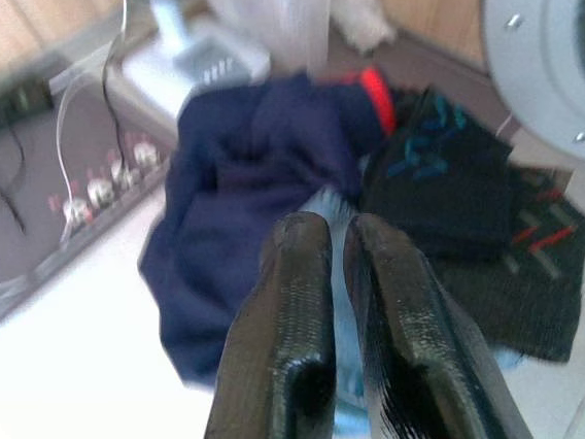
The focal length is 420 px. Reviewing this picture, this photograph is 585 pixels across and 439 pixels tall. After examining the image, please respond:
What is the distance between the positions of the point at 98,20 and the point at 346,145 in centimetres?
90.9

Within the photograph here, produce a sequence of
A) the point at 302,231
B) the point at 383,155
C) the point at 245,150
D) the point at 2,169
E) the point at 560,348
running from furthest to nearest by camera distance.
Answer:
the point at 2,169 > the point at 245,150 > the point at 383,155 > the point at 560,348 > the point at 302,231

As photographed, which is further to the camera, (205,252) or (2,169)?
(2,169)

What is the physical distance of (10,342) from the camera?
2.023ft

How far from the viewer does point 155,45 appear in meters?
0.838

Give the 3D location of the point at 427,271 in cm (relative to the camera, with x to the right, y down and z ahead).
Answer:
(2.3, 0.9, 7.0)

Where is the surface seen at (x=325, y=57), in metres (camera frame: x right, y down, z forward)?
(0.069, -0.332, 0.847)

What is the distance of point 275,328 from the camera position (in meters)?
0.061

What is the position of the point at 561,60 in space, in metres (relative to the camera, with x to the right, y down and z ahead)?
(0.217, -0.128, 0.325)

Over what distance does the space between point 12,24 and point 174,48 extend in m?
0.324

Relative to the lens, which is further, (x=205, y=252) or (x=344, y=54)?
(x=344, y=54)

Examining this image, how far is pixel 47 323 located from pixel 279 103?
52.1cm

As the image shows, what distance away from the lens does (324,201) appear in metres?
0.280

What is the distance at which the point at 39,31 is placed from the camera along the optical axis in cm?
87.6

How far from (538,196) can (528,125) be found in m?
0.166

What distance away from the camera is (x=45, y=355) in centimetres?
60.4

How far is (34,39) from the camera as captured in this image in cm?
88.0

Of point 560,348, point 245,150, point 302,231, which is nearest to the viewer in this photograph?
point 302,231

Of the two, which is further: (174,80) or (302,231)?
(174,80)

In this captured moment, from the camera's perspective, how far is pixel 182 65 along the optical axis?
79.9 centimetres

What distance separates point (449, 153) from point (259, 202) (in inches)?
5.44

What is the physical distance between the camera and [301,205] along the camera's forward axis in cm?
28.7

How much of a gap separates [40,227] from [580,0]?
765 mm
